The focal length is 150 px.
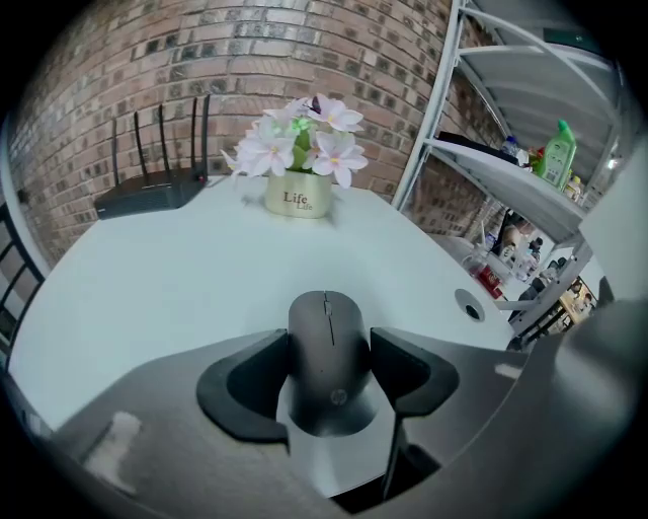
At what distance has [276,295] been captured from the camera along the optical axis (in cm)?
14.3

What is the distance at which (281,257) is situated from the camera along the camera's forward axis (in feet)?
0.604

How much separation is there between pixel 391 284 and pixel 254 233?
0.202 metres

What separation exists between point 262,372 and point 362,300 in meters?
0.117

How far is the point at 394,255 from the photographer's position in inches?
9.47

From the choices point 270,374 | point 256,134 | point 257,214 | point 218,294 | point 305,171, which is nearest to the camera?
point 270,374

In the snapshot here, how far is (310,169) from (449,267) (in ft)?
1.032

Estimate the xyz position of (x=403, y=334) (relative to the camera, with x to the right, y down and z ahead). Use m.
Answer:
(0.051, 0.053, 0.089)

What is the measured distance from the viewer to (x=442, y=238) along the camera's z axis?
2.738 feet

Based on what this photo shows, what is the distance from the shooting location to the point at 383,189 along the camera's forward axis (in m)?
0.596

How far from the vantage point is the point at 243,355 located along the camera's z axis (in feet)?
0.216

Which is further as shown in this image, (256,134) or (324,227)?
(324,227)

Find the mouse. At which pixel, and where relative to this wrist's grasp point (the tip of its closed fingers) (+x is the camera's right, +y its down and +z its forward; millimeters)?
(327, 360), offset (-8, 21, -16)

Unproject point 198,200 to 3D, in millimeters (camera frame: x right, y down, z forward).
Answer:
(-270, -114, 256)

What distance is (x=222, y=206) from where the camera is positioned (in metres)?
0.252

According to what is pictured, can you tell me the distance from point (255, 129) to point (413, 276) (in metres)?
0.310

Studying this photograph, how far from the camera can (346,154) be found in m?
0.171

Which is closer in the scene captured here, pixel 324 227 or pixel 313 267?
pixel 313 267
